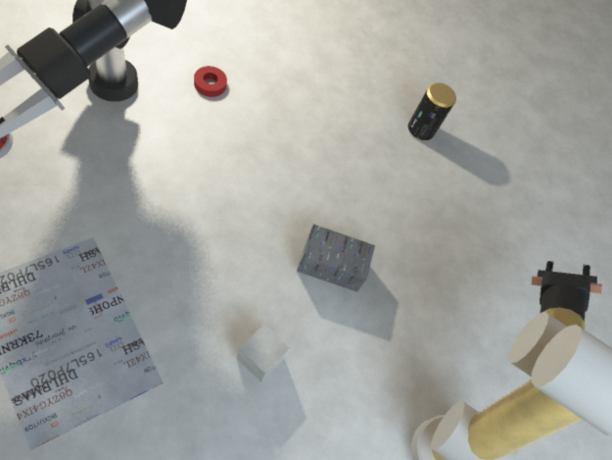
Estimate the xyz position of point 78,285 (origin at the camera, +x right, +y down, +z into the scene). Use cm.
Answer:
(-39.1, 9.7, 93.1)

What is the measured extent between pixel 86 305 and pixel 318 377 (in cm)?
41.5

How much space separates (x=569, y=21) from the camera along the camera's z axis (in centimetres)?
157.2

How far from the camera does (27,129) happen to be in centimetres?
105.8

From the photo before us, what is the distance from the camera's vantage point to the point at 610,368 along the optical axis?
58.4 cm

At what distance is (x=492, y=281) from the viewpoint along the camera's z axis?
1.099 metres

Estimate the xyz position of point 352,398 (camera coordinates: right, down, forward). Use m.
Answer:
(0.080, 0.292, 0.928)

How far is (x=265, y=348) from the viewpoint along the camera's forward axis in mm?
881

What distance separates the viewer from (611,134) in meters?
1.379

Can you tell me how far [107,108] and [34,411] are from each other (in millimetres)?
602

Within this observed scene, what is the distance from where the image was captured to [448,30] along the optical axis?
1446mm

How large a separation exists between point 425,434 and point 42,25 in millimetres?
1133

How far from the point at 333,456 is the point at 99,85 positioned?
83.2cm

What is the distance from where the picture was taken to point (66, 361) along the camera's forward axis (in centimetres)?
86.8

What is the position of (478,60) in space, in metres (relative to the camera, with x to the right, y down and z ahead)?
(0.445, -0.436, 1.414)

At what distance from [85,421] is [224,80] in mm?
733

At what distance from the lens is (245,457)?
33.47 inches

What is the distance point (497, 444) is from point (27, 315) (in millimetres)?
755
